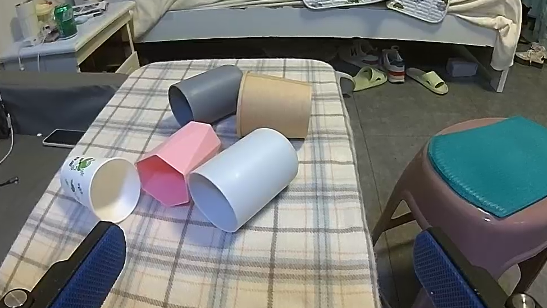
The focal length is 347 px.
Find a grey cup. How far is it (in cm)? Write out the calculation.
Position in the image: (204, 97)
Edges: (200, 74), (219, 121)
Apparent size = sqrt((219 - 200)^2 + (121 - 74)^2) = 51 px
Real size: about 7.2 cm
Distance = focal length * real size / apparent size = 347 * 7.2 / 51 = 49.0 cm
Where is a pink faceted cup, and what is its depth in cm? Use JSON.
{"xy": [179, 167], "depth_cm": 33.7}
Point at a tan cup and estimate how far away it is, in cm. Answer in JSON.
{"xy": [274, 105], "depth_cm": 41.5}
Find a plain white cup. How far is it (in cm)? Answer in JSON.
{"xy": [244, 179], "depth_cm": 31.7}
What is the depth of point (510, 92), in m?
1.55
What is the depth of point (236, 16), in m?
1.40
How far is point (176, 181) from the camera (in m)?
0.35
